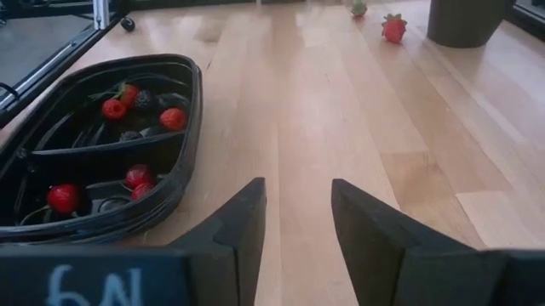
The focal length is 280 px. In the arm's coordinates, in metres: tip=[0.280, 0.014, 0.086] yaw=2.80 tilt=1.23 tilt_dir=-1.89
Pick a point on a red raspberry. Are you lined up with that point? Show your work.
Red raspberry: pixel (114, 110)
Going straight down, the gripper lands at: (299, 298)
Gap right in the picture ≈ -0.193 m
Gap up in the picture ≈ 0.193 m
Picture right, in the arm's axes = (cos(yaw), sin(yaw)) = (cos(2.80), sin(2.80)) = (-0.942, 0.335)
Picture up, in the arm's axes = (-sin(yaw), cos(yaw)) = (-0.335, -0.942)
Move = gap right × picture right + gap up × picture up = -0.193 × (-0.942, 0.335) + 0.193 × (-0.335, -0.942) = (0.117, -0.246) m
Target = tip + move = (0.280, 0.014) + (0.117, -0.246) = (0.397, -0.232) m
Distance to move = √(0.117² + (-0.246)²) = 0.272 m
Lined up (within 0.02 m)? 0.272 ≥ 0.02, so no
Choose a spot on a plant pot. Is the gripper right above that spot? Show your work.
Plant pot: pixel (464, 19)
Going straight down, the gripper lands at: (299, 298)
Gap right in the picture ≈ 0.242 m
Gap up in the picture ≈ 0.323 m
Picture right, in the arm's axes = (cos(yaw), sin(yaw)) = (cos(2.80), sin(2.80)) = (-0.942, 0.335)
Picture up, in the arm's axes = (-sin(yaw), cos(yaw)) = (-0.335, -0.942)
Move = gap right × picture right + gap up × picture up = 0.242 × (-0.942, 0.335) + 0.323 × (-0.335, -0.942) = (-0.336, -0.223) m
Target = tip + move = (0.280, 0.014) + (-0.336, -0.223) = (-0.056, -0.209) m
Distance to move = √((-0.336)² + (-0.223)²) = 0.403 m
Lined up (within 0.02 m)? 0.403 ≥ 0.02, so no
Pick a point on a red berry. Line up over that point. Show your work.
Red berry: pixel (63, 196)
Going straight down, the gripper lands at: (299, 298)
Gap right in the picture ≈ -0.177 m
Gap up in the picture ≈ 0.066 m
Picture right, in the arm's axes = (cos(yaw), sin(yaw)) = (cos(2.80), sin(2.80)) = (-0.942, 0.335)
Picture up, in the arm's axes = (-sin(yaw), cos(yaw)) = (-0.335, -0.942)
Move = gap right × picture right + gap up × picture up = -0.177 × (-0.942, 0.335) + 0.066 × (-0.335, -0.942) = (0.145, -0.121) m
Target = tip + move = (0.280, 0.014) + (0.145, -0.121) = (0.425, -0.107) m
Distance to move = √(0.145² + (-0.121)²) = 0.189 m
Lined up before moving (within 0.02 m)? 0.189 ≥ 0.02, so no
